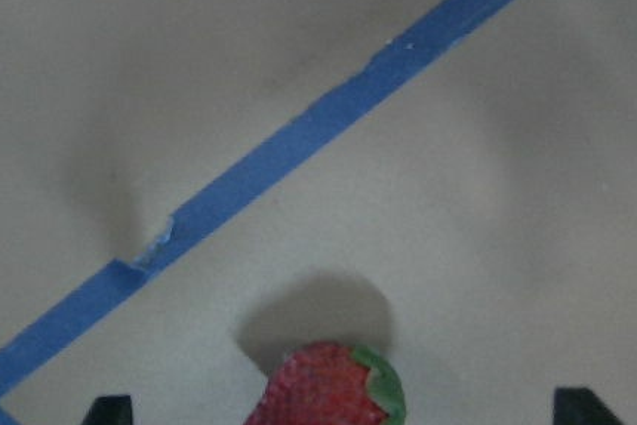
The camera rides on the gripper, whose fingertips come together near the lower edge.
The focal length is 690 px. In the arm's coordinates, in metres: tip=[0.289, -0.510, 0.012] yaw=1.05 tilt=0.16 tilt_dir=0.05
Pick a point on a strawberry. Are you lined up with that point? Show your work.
Strawberry: at (325, 424)
Going straight down, the gripper lands at: (339, 406)
Offset right in the image ≈ -0.005 m
Offset up in the image ≈ 0.002 m
Image right, in the arm's axes = (cos(yaw), sin(yaw)) = (cos(1.05), sin(1.05)) = (0.498, 0.867)
Image up, in the arm's axes = (-sin(yaw), cos(yaw)) = (-0.867, 0.498)
Move = offset right × image right + offset up × image up = -0.005 × (0.498, 0.867) + 0.002 × (-0.867, 0.498) = (-0.004, -0.003) m
Target = tip + move = (0.289, -0.510) + (-0.004, -0.003) = (0.285, -0.513) m
Length of the move = √((-0.004)² + (-0.003)²) = 0.005 m
Lined up (within 0.02 m)? 0.005 < 0.02, so yes
